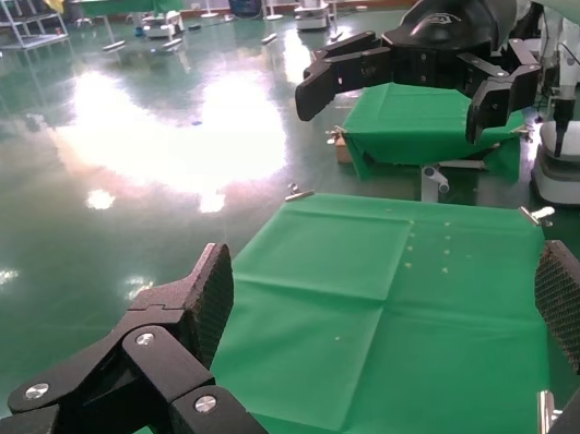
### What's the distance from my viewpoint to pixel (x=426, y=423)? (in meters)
0.607 meters

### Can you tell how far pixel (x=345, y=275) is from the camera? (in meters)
0.889 meters

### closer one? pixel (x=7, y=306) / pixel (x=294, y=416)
pixel (x=294, y=416)

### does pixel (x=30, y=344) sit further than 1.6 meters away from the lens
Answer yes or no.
yes

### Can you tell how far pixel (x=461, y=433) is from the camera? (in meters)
0.589 meters

